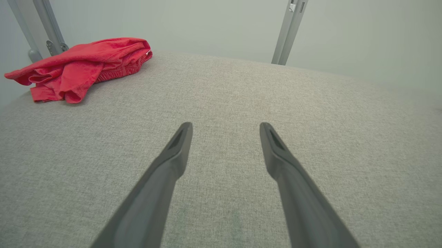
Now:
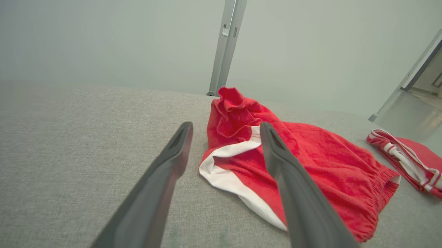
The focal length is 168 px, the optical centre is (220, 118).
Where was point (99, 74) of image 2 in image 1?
[178, 50]
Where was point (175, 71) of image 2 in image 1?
[241, 47]
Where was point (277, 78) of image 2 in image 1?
[343, 54]
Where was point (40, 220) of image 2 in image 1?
[190, 117]
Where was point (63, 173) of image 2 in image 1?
[194, 96]
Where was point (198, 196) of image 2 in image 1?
[289, 119]
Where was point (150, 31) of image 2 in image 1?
[222, 9]
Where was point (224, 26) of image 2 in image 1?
[291, 1]
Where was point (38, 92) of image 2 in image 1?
[156, 53]
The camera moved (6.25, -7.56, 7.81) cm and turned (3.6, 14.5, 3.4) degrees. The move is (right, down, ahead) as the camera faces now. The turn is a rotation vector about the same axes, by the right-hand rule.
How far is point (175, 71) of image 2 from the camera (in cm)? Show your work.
Match in image 1: (241, 47)
Lens distortion: small
Without the rotation = (241, 47) rotated by (-3.6, -14.5, -3.4) degrees = (194, 59)
Parallax in x = 194 - 175 = 19 px
Pixels from centre = 194 - 220 = -26 px
Depth = (focal length * move right - pixels from centre * move ahead) / parallax = (168 * 6.25 - (-26) * 7.81) / 19 = (1050 - (-203.06)) / 19 = 1253.06 / 19 = 66.0 cm
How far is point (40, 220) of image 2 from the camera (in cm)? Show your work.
Match in image 1: (190, 117)
Lens distortion: too large to triangulate
Depth ≈ 13.9 cm
